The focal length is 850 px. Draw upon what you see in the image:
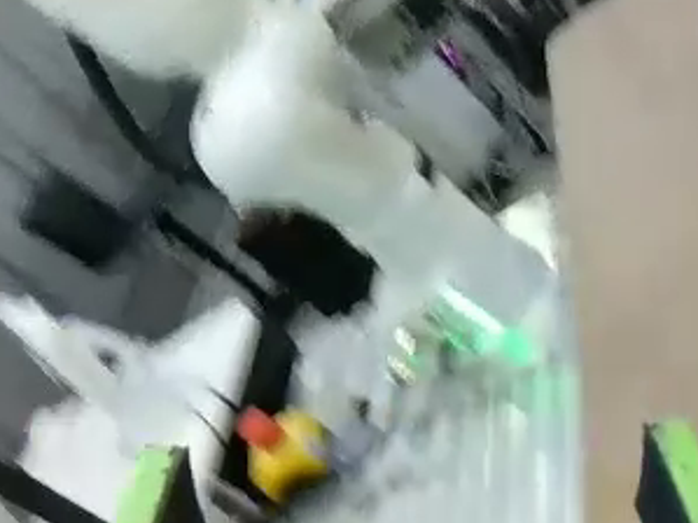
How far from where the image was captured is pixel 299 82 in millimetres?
702

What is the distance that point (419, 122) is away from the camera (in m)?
2.320

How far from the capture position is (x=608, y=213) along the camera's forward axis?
63.6 centimetres

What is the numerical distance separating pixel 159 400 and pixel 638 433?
744 mm

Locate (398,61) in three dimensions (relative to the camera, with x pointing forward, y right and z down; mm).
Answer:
(2259, 133, -544)

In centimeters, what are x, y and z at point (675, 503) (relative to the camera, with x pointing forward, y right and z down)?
(11.9, 4.9, 3.7)

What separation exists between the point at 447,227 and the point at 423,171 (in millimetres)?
57

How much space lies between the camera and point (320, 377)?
1.080m

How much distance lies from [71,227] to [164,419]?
64.95 inches

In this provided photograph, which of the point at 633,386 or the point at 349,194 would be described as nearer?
the point at 633,386

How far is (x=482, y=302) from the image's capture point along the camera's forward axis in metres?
0.803

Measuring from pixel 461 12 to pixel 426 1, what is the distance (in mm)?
98

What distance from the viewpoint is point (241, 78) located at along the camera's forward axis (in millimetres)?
702

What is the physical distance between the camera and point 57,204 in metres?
2.525

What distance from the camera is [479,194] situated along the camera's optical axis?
2.472m

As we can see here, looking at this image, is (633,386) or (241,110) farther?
(241,110)

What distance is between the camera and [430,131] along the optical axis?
2.335m

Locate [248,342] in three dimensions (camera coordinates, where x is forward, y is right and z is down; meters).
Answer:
(1.058, -0.127, 0.102)

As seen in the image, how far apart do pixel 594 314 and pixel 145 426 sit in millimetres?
675

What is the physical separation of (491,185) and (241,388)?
63.11 inches
